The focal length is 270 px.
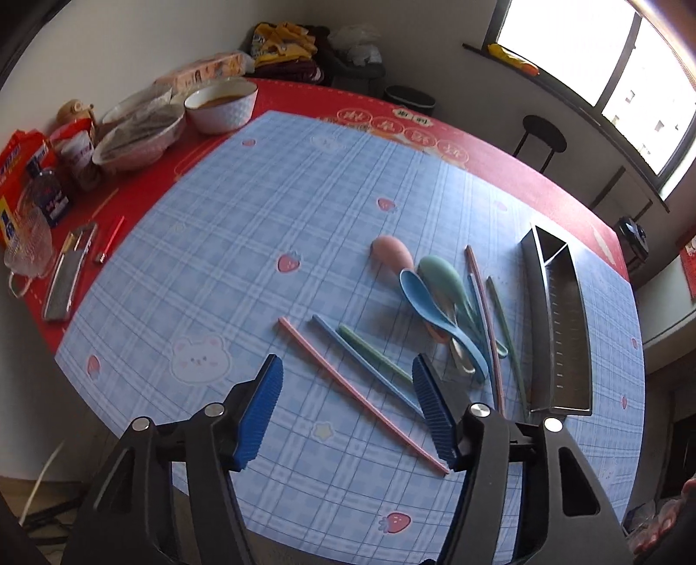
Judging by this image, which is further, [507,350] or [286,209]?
[286,209]

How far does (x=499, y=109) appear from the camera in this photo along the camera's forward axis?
0.886 metres

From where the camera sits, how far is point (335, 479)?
0.624 feet

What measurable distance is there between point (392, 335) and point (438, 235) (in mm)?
158

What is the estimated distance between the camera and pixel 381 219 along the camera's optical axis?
0.336 metres

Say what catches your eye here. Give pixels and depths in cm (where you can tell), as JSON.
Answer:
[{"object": "grater", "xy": [70, 270]}, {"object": "glass cup", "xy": [26, 243]}, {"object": "steel perforated utensil tray", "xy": [561, 330], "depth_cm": 29.1}]

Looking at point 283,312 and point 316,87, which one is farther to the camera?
point 316,87

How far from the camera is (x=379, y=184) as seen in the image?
0.370 meters

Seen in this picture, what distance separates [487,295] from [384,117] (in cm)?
43.9

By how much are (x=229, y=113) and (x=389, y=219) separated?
340mm

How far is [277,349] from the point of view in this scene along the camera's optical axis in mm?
242

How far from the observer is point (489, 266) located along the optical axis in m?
0.325

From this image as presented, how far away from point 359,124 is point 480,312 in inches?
16.57

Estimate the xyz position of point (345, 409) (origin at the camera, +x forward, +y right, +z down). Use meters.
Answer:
(0.223, 0.000, 0.107)

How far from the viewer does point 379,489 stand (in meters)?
0.189

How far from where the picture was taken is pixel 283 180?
1.153 ft

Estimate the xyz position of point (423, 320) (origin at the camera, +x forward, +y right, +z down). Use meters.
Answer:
(0.254, 0.076, 0.030)

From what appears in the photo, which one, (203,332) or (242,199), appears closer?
(203,332)
